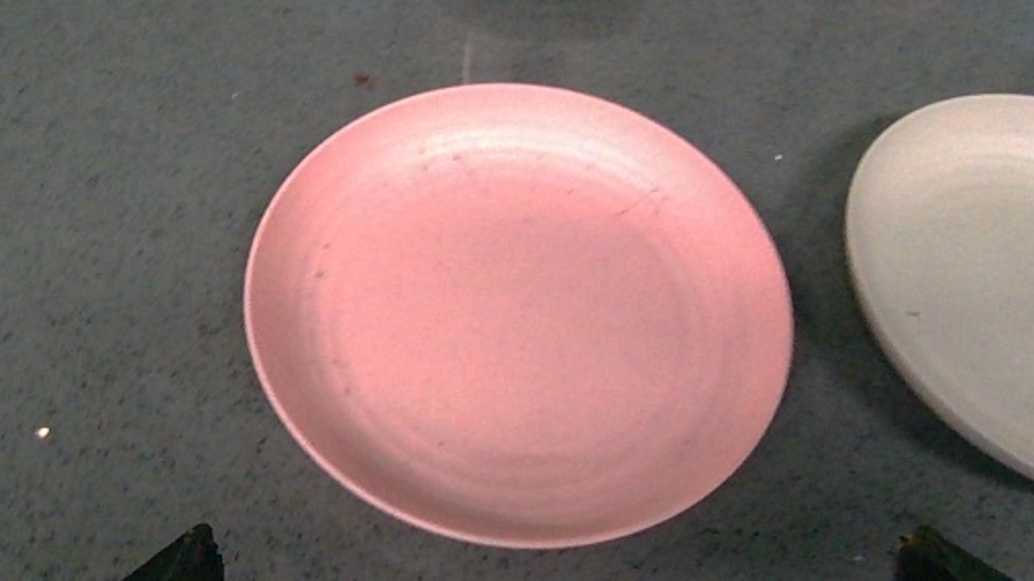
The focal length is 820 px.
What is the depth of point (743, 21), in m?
0.476
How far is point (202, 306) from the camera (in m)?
0.349
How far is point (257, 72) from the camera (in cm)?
42.6
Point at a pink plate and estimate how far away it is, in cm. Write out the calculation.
Location: (521, 312)
Edges: (245, 317), (792, 317)
Span in the image = 792 - 245 = 547 px
Real span ≈ 21.9 cm
Distance from the camera = focal length * real span / span in the image = 820 * 21.9 / 547 = 32.8 cm
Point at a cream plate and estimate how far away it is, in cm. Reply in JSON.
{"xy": [1004, 284], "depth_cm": 37.3}
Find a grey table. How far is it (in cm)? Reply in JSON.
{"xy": [11, 190], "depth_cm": 37.4}
